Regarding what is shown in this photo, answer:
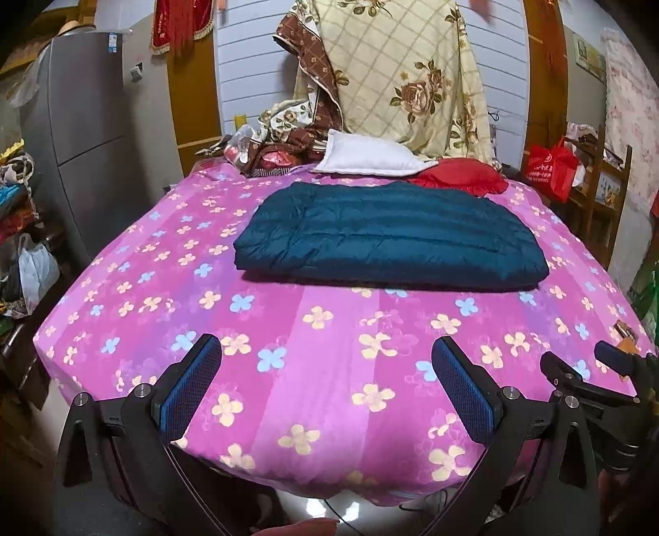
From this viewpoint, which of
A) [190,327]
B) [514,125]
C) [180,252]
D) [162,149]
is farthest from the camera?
[162,149]

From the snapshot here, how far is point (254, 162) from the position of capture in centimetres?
100.6

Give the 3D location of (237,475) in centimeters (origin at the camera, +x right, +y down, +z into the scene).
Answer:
(-9.6, 22.0, 19.5)

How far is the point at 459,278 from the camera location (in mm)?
360

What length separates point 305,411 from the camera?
243mm

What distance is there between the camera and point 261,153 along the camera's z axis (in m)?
0.994

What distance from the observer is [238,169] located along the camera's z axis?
3.417ft

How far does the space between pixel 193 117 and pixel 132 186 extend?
59.6 cm

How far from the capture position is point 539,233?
0.537m

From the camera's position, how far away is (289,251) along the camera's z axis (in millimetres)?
378

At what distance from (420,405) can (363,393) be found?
2.64 inches

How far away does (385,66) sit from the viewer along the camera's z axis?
0.861 m

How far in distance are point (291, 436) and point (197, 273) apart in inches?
13.71

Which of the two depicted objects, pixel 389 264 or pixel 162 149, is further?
pixel 162 149

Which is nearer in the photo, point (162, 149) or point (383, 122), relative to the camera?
point (383, 122)

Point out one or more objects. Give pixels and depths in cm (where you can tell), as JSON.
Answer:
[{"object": "pink flowered bed", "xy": [330, 371], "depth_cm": 28.3}, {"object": "grey fridge", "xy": [91, 124]}, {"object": "floral quilt", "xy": [404, 74], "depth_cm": 86.2}, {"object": "dark teal quilted puffer jacket", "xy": [391, 235], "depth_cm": 37.7}, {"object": "red cushion", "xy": [457, 175], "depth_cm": 73.0}, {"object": "white pillow", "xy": [371, 159], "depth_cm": 83.5}]

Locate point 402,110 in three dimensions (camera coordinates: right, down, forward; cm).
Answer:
(35.0, -73.3, 96.4)

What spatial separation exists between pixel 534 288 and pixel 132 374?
2.280ft
